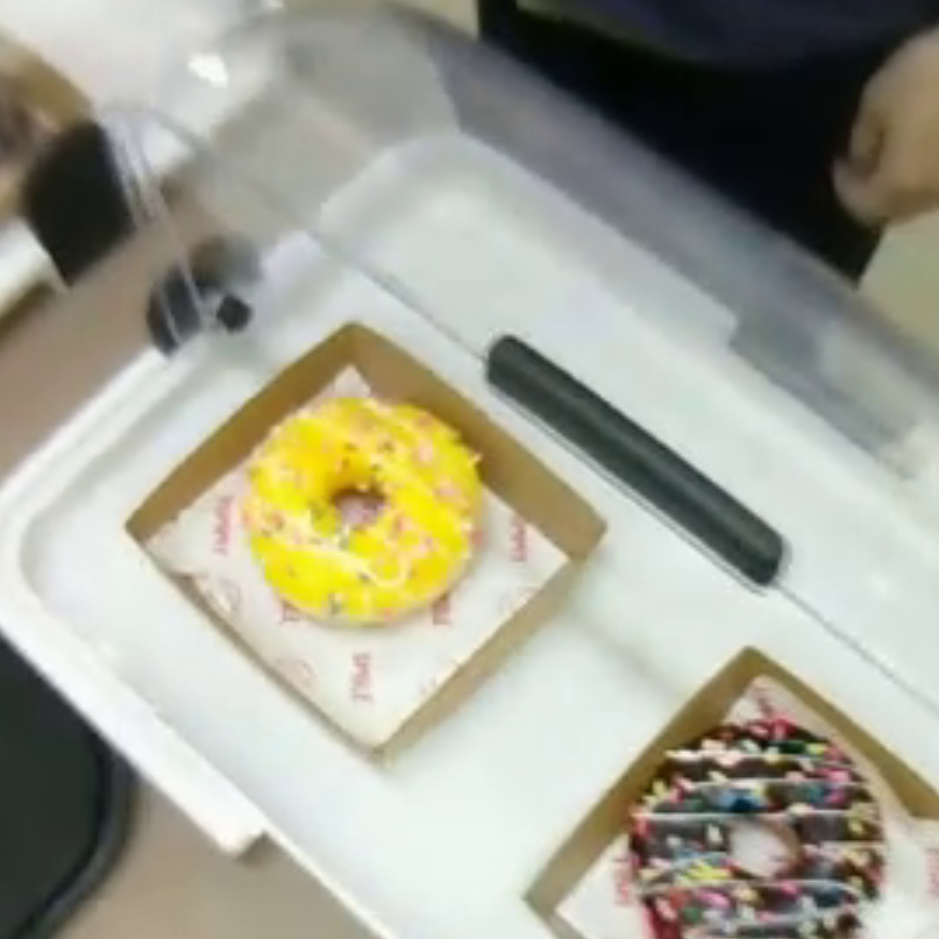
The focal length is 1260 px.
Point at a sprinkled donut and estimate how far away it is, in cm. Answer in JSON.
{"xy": [773, 773], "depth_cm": 43.7}
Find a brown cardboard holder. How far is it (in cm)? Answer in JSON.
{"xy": [354, 347], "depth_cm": 51.5}
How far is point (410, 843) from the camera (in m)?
0.462
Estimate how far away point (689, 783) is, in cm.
43.7
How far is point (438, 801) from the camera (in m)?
0.469
